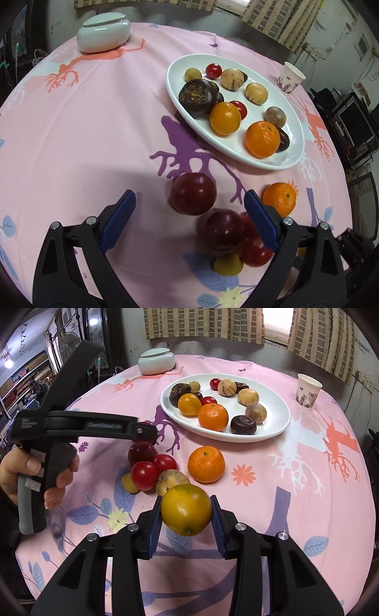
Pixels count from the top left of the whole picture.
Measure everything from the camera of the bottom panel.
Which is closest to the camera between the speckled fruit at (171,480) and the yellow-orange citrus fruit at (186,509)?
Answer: It's the yellow-orange citrus fruit.
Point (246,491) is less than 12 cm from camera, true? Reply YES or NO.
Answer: NO
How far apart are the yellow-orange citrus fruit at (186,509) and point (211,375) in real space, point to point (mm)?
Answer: Roughly 350 mm in a straight line.
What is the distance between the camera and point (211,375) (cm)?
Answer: 32.4 cm from the camera.
